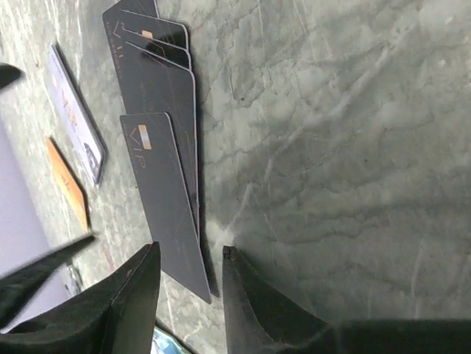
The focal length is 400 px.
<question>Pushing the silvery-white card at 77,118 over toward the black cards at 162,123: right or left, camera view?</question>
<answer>Right.</answer>
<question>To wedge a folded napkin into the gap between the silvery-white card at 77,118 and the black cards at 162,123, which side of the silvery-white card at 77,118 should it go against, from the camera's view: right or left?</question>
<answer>Right.</answer>
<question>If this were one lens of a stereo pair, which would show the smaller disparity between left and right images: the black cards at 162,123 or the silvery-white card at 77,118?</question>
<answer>The silvery-white card.</answer>
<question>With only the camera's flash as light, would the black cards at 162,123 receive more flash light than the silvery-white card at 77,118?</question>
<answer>Yes.</answer>
